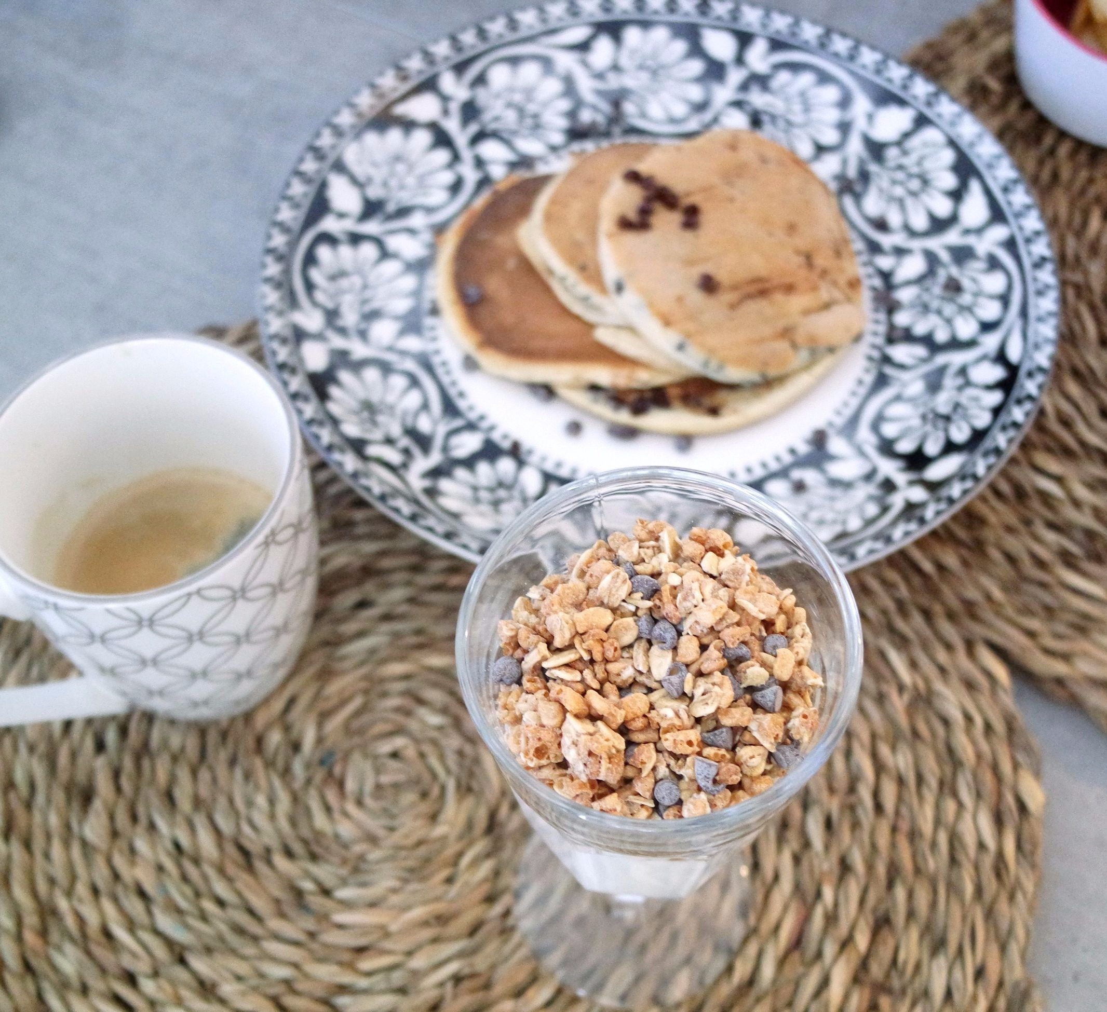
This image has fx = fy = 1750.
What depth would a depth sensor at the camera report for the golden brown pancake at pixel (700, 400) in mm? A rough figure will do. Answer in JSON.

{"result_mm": 544}

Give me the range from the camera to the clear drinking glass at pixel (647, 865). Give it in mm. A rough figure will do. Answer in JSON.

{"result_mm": 422}

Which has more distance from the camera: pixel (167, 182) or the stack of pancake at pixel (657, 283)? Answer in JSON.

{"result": "pixel (167, 182)"}

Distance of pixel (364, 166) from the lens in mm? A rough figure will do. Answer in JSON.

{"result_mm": 587}

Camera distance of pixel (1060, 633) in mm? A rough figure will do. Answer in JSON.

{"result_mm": 516}

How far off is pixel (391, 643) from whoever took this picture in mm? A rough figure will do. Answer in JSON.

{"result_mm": 521}

